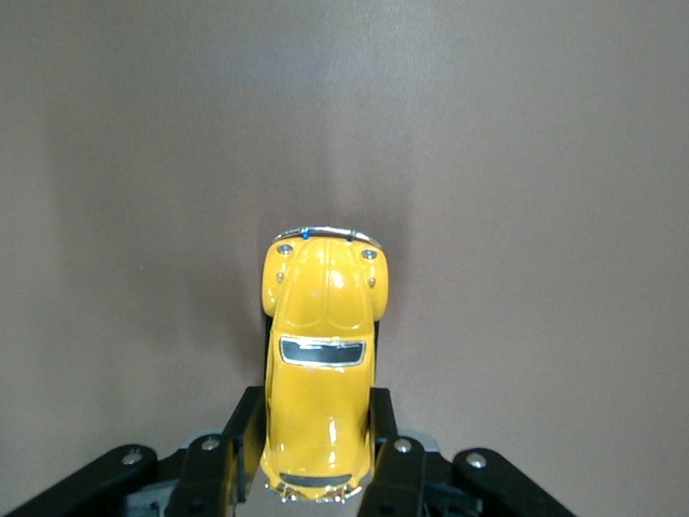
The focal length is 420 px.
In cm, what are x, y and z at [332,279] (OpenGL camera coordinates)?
(-0.5, -0.7, -14.6)

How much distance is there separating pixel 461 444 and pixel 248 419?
10.2cm

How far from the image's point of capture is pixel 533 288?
0.178 meters

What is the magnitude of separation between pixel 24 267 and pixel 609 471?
0.878 ft

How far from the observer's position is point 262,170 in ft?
0.533

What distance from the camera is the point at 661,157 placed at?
174mm

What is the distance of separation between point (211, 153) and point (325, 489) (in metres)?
0.132

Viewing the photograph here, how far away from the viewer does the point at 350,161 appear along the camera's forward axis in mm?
165

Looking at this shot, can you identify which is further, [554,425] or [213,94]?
[554,425]

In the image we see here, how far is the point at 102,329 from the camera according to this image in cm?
16.6

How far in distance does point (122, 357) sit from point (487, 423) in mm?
158

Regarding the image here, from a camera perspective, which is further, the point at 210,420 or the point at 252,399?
the point at 210,420

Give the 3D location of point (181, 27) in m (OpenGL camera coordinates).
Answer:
(-0.062, 0.087, -0.154)

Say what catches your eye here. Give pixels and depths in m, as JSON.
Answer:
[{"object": "yellow beetle car", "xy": [320, 367], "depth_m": 0.143}]

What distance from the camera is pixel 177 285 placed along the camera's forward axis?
0.545 feet

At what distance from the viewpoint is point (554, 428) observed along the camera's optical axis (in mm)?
187

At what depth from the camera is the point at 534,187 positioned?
0.172 metres
